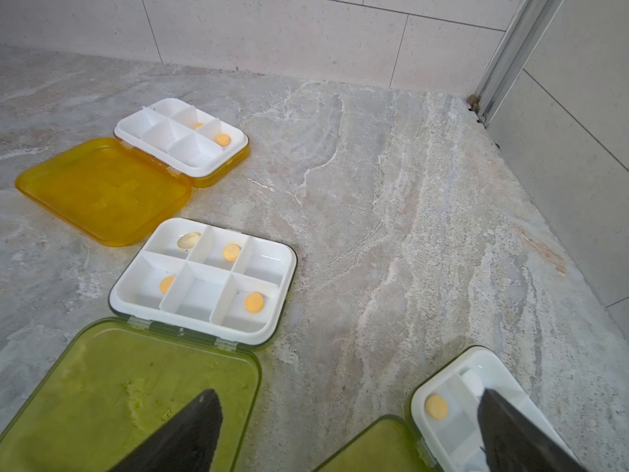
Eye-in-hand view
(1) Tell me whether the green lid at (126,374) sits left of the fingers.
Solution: Yes.
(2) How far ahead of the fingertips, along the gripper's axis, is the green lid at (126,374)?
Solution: 36 millimeters.
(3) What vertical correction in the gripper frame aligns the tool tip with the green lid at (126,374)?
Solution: 31 millimeters down.
